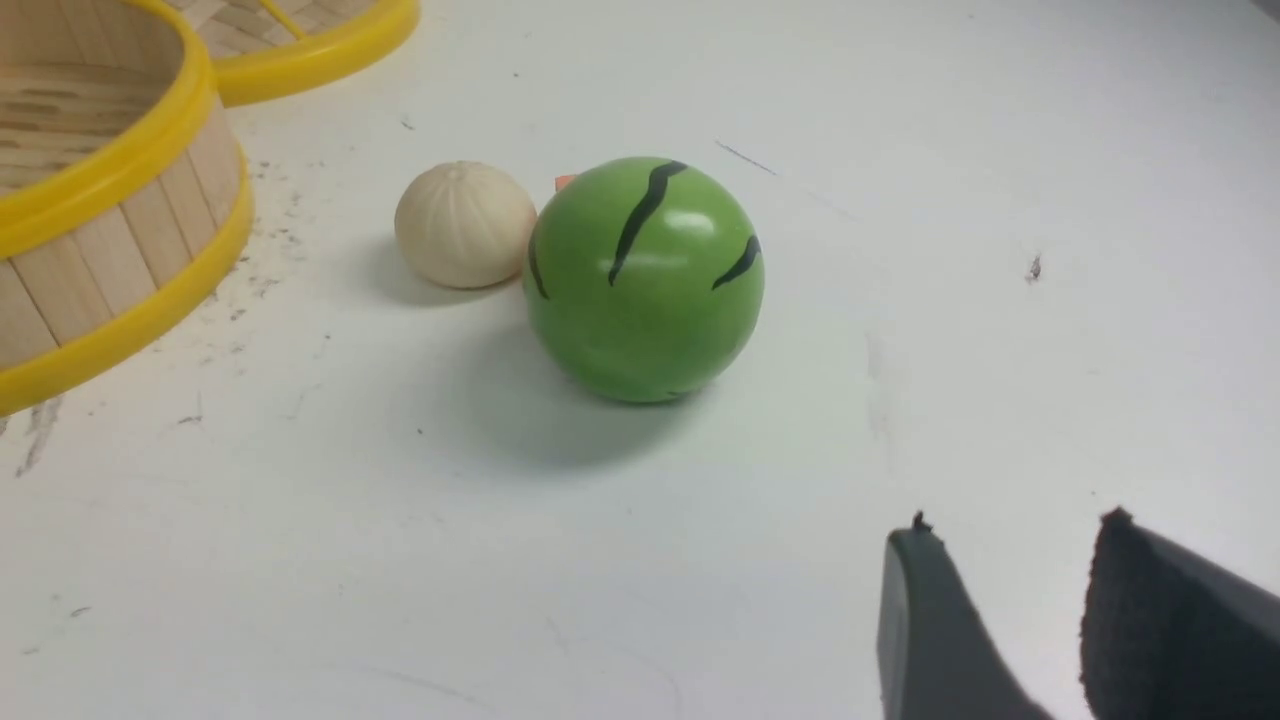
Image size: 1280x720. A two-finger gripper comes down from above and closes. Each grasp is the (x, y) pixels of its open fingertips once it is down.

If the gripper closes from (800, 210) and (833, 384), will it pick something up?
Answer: No

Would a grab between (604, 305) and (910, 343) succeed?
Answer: No

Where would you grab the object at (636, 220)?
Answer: [[500, 259], [791, 278]]

